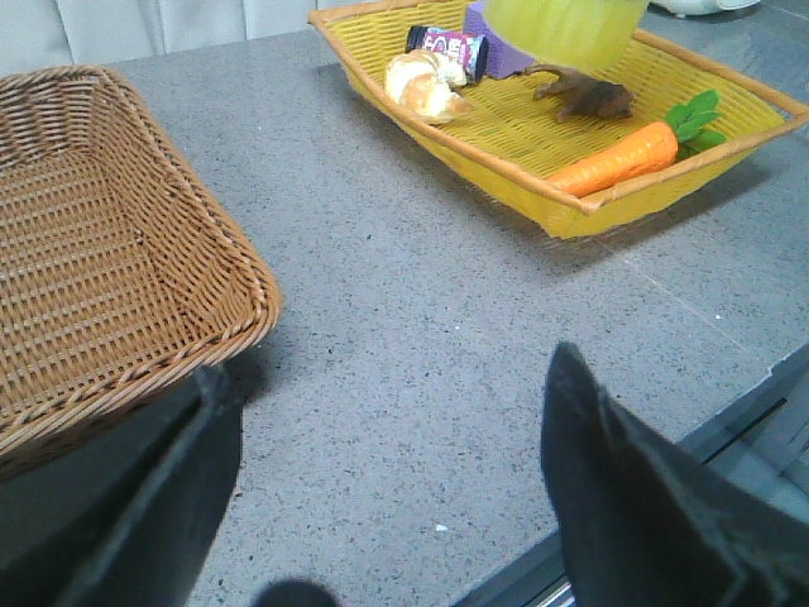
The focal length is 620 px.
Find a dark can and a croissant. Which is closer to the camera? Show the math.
Dark can: pixel (468, 49), depth ≈ 62.3 cm
Croissant: pixel (420, 76), depth ≈ 56.4 cm
Comparison: 56.4 < 62.3
Answer: croissant
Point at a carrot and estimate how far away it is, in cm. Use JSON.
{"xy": [670, 139], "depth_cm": 50.3}
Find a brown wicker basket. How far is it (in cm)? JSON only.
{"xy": [133, 285], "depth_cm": 40.3}
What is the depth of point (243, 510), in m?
0.31
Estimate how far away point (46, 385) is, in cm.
34.1
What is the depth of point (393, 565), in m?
0.29
